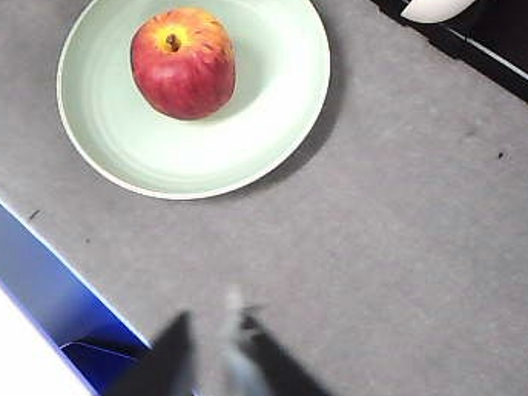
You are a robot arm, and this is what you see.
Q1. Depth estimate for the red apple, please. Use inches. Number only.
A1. 17.8

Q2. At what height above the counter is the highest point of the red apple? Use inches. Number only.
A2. 2.7

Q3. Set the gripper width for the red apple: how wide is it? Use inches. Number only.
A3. 2.7

